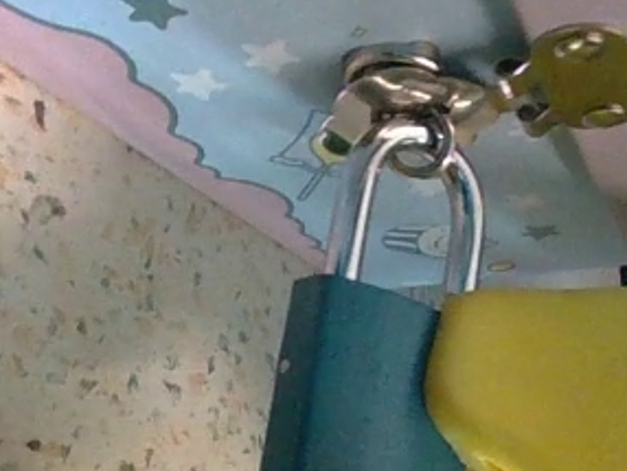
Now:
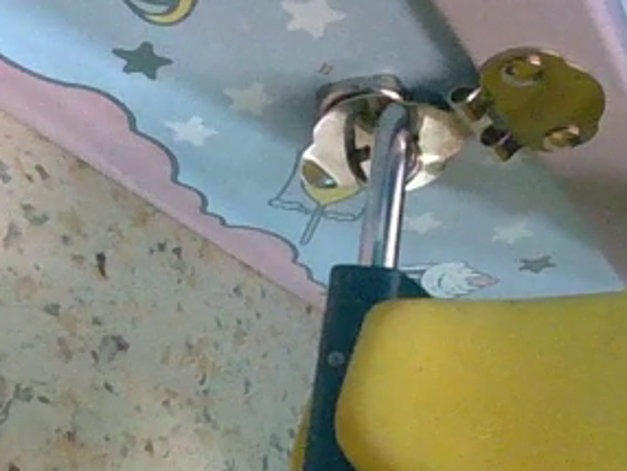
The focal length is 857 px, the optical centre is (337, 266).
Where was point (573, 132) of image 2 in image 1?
moved
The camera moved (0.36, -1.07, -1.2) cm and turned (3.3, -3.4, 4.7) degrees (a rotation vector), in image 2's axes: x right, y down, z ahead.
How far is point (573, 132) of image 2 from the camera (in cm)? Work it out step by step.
In image 1: it moved, so can't triangulate
Estimated depth ~ 9.9 cm
